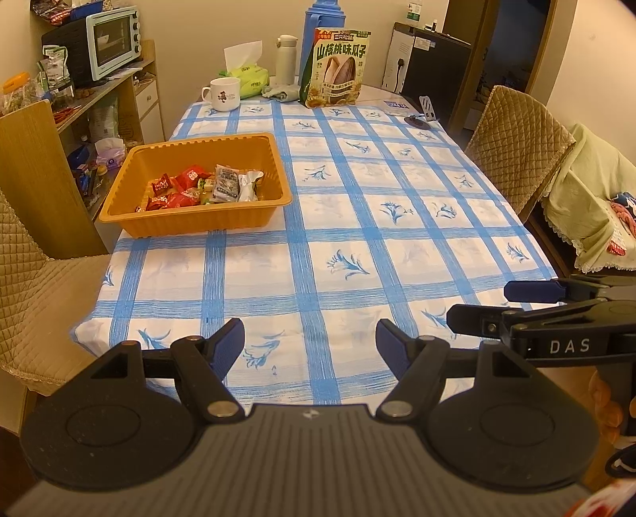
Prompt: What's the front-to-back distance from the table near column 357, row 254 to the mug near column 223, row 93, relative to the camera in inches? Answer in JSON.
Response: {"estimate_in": 10.2}

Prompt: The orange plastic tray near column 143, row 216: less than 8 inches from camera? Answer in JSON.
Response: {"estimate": false}

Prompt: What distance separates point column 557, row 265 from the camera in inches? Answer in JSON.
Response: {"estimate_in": 63.6}

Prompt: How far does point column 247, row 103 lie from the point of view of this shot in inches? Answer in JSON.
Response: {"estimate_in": 30.8}

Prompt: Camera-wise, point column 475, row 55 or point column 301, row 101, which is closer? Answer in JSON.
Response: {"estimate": "point column 301, row 101"}

